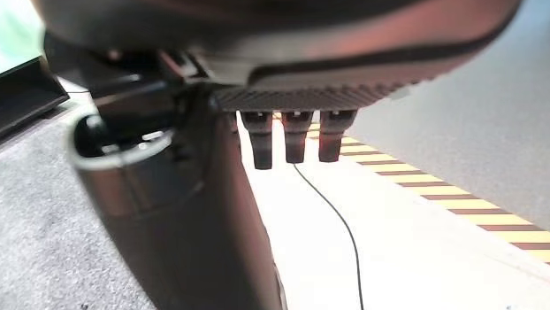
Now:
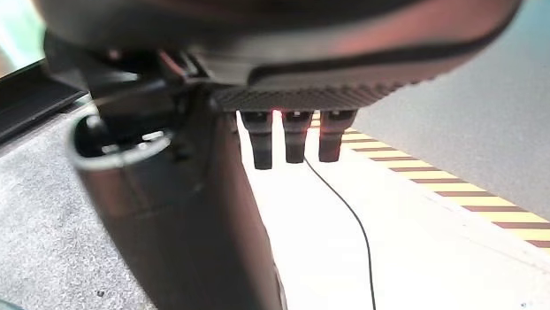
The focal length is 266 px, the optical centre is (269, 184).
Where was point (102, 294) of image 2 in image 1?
[86, 307]
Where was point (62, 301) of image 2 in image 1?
out of view
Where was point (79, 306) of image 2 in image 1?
out of view
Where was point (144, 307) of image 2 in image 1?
out of view
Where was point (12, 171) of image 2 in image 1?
out of view
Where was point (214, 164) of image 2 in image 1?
on the gripper
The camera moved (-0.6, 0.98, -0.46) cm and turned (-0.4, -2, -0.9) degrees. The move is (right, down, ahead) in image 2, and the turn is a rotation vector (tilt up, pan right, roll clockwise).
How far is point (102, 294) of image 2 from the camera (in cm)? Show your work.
In image 1: (86, 307)
Lens distortion: small
Without the rotation = (86, 307) rotated by (0.4, 2, 0.9) degrees = (98, 299)
Shift in y = 299 - 294 = 5 px, too small to triangulate
Depth by eye ~ 54.2 cm
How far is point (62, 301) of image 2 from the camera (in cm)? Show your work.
In image 1: out of view, so can't triangulate
Depth by eye ~ 54.9 cm
